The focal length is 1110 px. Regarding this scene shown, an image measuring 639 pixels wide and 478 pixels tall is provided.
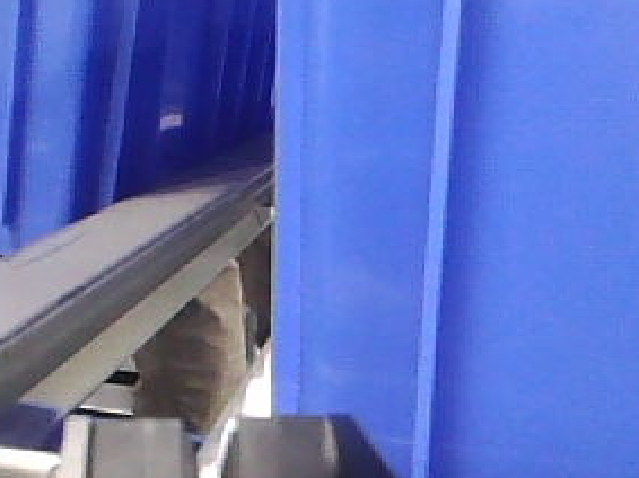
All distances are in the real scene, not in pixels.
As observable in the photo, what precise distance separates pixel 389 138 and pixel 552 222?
0.034m

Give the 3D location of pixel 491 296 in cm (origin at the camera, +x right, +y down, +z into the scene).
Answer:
(3.3, 1.1, 22.4)

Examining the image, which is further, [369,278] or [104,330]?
[104,330]

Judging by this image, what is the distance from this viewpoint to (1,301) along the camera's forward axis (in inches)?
13.28

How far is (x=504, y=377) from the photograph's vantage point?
0.227m

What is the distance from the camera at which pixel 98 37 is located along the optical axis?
474 millimetres

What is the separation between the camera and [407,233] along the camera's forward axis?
0.735 ft

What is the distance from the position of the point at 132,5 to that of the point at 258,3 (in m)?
0.260

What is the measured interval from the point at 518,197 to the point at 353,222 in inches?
1.27

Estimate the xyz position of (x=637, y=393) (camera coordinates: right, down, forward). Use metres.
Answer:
(0.060, 0.029, 0.224)

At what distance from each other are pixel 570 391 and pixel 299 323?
54 millimetres

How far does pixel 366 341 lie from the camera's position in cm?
23.1

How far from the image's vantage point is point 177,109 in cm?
58.3

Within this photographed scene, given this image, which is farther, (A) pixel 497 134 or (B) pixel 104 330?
(B) pixel 104 330

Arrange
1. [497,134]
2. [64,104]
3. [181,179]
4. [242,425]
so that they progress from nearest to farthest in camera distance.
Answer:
[242,425] < [497,134] < [64,104] < [181,179]

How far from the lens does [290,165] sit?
0.755ft

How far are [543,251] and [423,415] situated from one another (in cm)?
4.1

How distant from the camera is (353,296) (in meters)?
0.229

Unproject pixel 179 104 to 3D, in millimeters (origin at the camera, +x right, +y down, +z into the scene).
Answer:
(-74, -72, 586)

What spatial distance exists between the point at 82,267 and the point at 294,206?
175 millimetres

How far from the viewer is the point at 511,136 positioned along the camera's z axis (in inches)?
8.46

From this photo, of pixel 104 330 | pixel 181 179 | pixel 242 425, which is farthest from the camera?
pixel 181 179

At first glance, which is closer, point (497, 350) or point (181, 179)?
point (497, 350)
